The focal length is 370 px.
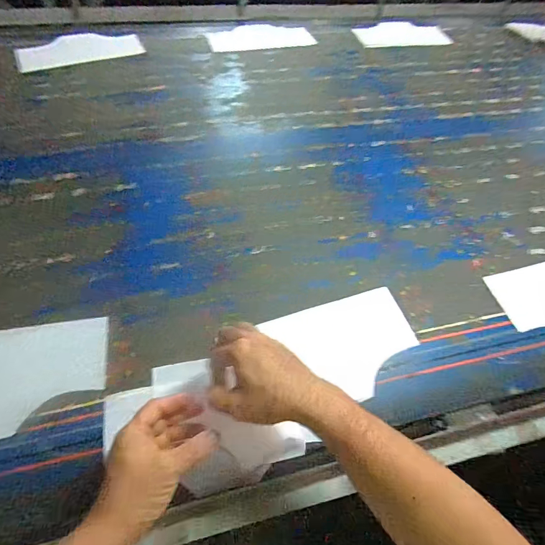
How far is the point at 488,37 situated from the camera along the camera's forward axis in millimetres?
1337

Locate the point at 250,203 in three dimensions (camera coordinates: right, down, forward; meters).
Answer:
(-0.044, -0.138, 0.743)

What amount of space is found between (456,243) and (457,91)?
0.585m

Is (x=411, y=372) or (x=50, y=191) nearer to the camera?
(x=411, y=372)

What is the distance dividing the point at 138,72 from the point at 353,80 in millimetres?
579

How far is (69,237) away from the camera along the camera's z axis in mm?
661

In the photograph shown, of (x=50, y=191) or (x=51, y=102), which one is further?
(x=51, y=102)

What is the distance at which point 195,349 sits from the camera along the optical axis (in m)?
0.572

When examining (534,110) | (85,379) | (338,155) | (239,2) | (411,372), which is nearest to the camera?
(85,379)

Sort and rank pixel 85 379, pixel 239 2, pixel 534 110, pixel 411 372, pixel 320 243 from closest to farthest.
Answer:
1. pixel 85 379
2. pixel 411 372
3. pixel 320 243
4. pixel 534 110
5. pixel 239 2

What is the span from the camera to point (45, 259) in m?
0.635

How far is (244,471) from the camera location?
49.8 cm

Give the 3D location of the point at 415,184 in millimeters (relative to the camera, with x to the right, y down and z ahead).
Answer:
(313, -192, 817)

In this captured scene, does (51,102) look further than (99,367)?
Yes

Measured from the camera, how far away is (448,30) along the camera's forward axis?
1297 millimetres

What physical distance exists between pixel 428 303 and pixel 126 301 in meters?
0.506

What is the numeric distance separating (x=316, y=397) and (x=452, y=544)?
0.534 feet

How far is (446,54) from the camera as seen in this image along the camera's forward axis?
1180 mm

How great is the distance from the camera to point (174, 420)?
1.464 ft

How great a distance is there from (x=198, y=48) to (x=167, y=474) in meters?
1.080

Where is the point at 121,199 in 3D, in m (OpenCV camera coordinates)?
(-0.291, -0.141, 0.722)

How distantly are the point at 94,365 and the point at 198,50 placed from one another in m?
0.915

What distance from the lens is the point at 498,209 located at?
0.808 meters
